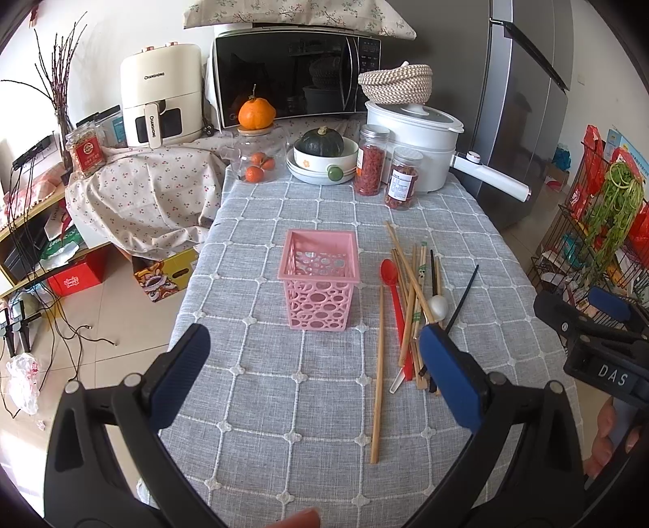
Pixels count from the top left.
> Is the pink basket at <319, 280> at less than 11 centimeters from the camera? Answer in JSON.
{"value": false}
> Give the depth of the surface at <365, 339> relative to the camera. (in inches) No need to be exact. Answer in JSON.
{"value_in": 11}
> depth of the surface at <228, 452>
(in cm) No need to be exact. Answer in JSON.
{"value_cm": 19}
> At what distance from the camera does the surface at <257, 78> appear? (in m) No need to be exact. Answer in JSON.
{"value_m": 0.48}
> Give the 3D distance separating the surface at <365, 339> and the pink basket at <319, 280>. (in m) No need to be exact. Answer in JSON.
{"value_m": 0.12}
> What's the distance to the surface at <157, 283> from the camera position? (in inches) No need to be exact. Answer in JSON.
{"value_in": 26}
